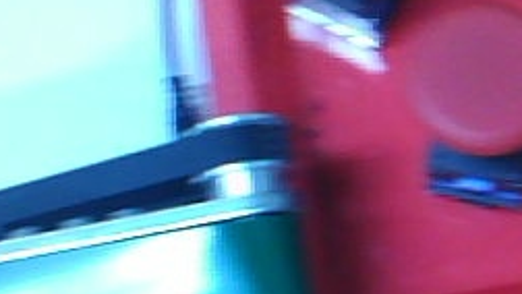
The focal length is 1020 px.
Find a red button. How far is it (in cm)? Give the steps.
Pixel: (487, 73)
Edges: (485, 7), (485, 154)
Apparent span = 154 - 7 = 147 px
Real span: about 3.5 cm
Depth = focal length * real span / apparent span = 1020 * 3.5 / 147 = 24.3 cm
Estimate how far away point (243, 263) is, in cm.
24.8
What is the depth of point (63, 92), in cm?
34.3
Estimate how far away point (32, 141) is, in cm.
34.1
